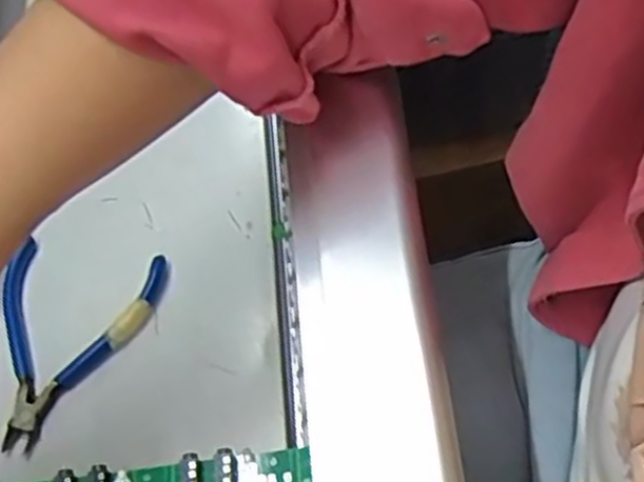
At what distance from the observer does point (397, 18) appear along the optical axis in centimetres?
29.1

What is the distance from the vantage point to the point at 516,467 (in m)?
0.45

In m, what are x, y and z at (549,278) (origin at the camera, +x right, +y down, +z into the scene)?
(0.111, 0.019, 0.395)

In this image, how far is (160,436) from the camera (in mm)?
421

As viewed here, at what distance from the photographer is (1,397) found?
16.28 inches

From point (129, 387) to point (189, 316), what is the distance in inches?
1.87

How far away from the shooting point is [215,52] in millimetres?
266

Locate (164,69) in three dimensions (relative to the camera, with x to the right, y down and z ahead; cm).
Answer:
(-4.9, -5.3, 27.2)

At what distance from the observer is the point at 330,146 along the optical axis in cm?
33.6

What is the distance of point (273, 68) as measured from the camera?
273 mm

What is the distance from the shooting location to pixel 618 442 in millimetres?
308

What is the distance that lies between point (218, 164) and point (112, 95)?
0.20m

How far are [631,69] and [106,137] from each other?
184mm

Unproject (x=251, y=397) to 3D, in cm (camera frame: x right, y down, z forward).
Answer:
(-3.7, 8.4, 43.8)

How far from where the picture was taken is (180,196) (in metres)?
0.46
